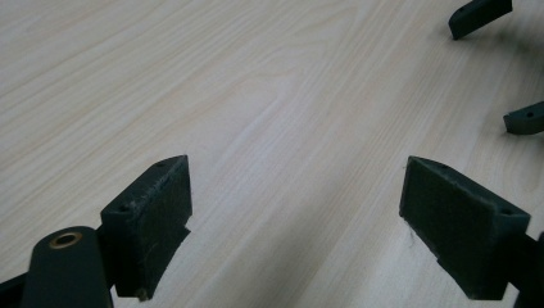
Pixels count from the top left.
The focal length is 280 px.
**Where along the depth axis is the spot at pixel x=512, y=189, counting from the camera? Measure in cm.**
16.6 cm

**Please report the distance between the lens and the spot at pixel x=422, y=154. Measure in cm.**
17.5 cm

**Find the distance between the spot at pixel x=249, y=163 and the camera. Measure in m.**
0.166 m

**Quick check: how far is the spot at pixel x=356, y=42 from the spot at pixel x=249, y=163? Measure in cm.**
14.1 cm

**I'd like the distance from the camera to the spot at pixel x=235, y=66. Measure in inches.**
8.1 in

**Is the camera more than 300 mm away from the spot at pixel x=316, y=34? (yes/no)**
No

